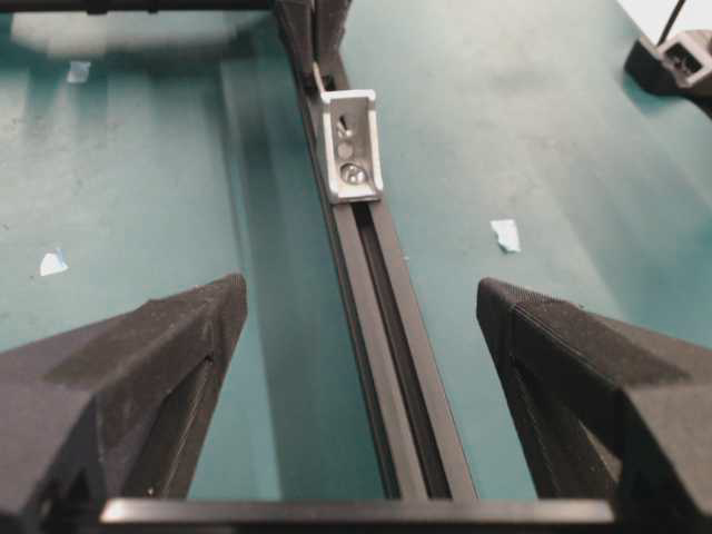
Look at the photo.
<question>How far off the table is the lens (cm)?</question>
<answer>20.5cm</answer>
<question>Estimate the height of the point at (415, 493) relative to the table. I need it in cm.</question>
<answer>3.5cm</answer>
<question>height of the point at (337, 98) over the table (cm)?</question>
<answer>6.3cm</answer>
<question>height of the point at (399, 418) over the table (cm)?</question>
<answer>3.5cm</answer>
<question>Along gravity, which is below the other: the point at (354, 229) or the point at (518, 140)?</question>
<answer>The point at (518, 140)</answer>
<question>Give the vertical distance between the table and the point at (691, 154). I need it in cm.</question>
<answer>0.0cm</answer>
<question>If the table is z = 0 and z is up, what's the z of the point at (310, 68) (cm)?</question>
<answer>3.7cm</answer>
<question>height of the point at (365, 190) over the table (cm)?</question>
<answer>3.9cm</answer>
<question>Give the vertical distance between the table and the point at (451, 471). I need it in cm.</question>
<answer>3.5cm</answer>
